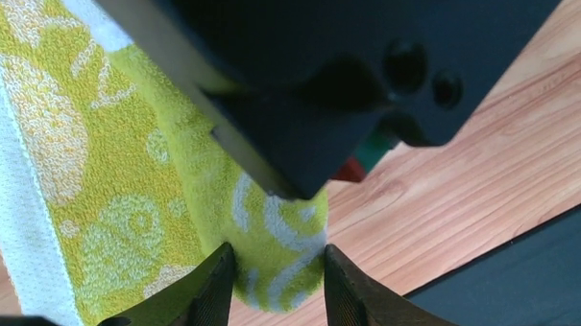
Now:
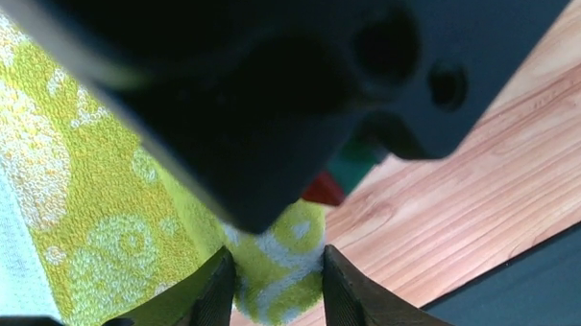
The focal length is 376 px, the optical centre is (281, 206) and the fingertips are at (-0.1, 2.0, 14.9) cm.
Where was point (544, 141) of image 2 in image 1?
[553, 122]
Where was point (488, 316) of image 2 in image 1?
[492, 292]
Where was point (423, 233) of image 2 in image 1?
[432, 210]
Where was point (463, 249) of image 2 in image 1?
[470, 227]
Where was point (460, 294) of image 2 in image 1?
[466, 271]
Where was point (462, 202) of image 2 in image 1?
[470, 181]
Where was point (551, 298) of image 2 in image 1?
[553, 276]
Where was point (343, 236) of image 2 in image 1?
[355, 212]
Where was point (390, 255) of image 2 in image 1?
[400, 231]
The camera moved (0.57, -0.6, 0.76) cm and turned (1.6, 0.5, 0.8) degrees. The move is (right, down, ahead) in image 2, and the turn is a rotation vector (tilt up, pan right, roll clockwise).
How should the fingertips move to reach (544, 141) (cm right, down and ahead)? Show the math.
Match in image 1: (553, 122)
Lens distortion: too large to triangulate
Depth by eye ≈ 15.1 cm
Right of the camera ≈ 10.8 cm
Down from the camera ≈ -2.6 cm
Offset = (right, down, depth) - fingertips = (10.8, -2.6, 15.1) - (-0.1, 2.0, 14.9) = (10.9, -4.6, 0.2) cm
Between the fingers? no
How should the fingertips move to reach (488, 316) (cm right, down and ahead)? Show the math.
Match in image 1: (492, 292)
Lens distortion: small, but the point shifts too little to triangulate reliably
Depth by eye ≈ 18.3 cm
Right of the camera ≈ 10.2 cm
Down from the camera ≈ 5.5 cm
Offset = (right, down, depth) - fingertips = (10.2, 5.5, 18.3) - (-0.1, 2.0, 14.9) = (10.3, 3.5, 3.4) cm
Between the fingers? no
